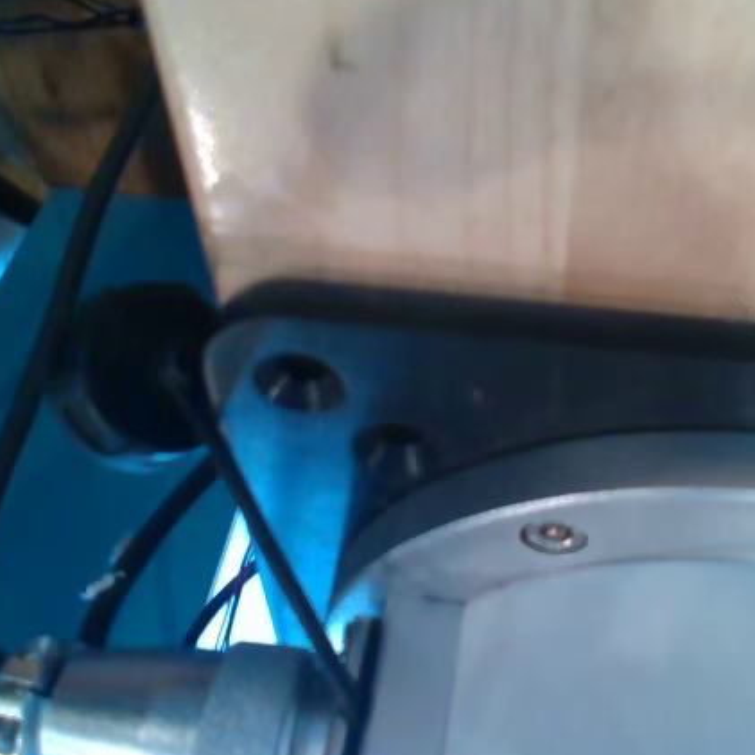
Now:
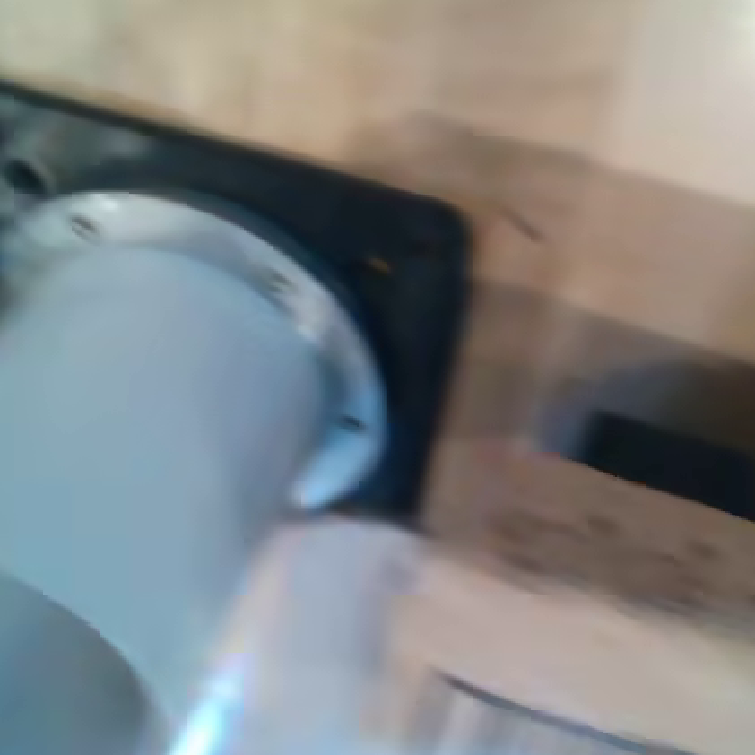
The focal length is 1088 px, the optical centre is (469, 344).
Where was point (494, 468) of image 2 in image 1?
out of view
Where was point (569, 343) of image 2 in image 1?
out of view
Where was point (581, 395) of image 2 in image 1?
out of view
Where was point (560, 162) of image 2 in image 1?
out of view
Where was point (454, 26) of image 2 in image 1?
out of view
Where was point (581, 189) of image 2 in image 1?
out of view
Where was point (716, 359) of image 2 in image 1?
out of view
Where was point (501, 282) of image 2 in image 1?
out of view
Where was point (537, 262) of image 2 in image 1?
out of view
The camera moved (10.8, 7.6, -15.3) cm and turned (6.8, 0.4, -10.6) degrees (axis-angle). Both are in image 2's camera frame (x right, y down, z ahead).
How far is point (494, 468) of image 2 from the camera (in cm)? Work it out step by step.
In image 1: out of view, so can't triangulate
Depth ≈ 33.5 cm
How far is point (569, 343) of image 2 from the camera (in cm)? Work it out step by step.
In image 1: out of view, so can't triangulate
Depth ≈ 29.7 cm
